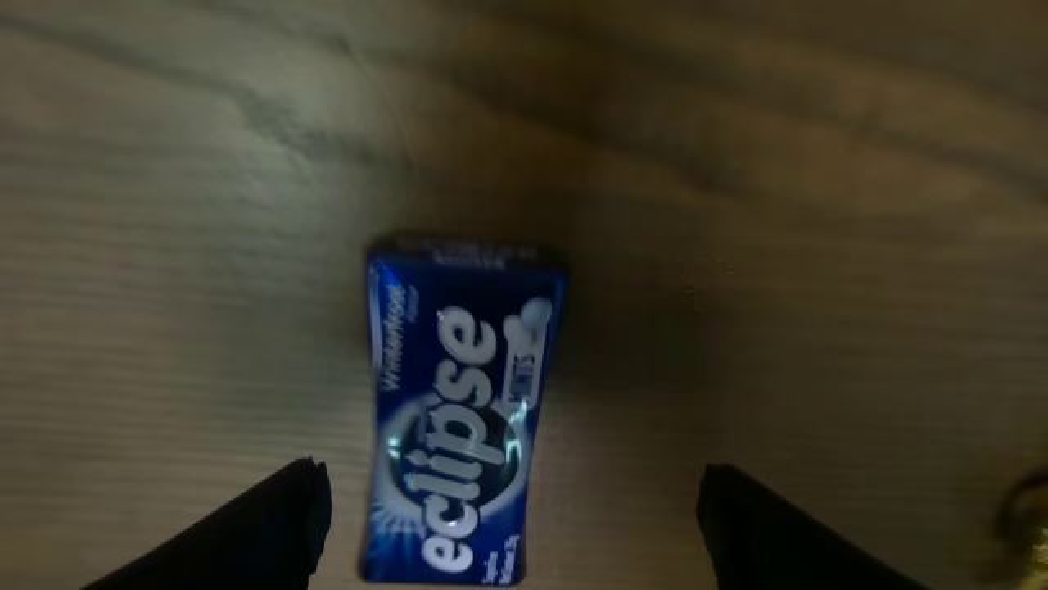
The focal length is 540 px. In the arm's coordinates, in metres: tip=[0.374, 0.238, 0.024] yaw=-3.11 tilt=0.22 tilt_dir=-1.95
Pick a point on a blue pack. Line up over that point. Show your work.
Blue pack: pixel (464, 408)
Going straight down, the gripper lands at: (518, 433)
Gap right in the picture: about -0.011 m
Gap up in the picture: about 0.006 m
Picture right, in the arm's axes = (cos(yaw), sin(yaw)) = (cos(-3.11), sin(-3.11)) = (-1.000, -0.032)
Picture up, in the arm's axes = (-sin(yaw), cos(yaw)) = (0.032, -1.000)
Move = gap right * picture right + gap up * picture up = -0.011 * (-1.000, -0.032) + 0.006 * (0.032, -1.000) = (0.011, -0.006) m
Goal = tip + move = (0.374, 0.238) + (0.011, -0.006) = (0.385, 0.232) m
Length of the move = sqrt(0.011^2 + (-0.006)^2) = 0.013 m
Lined up to begin with (within 0.02 m)? 0.013 < 0.02, so yes
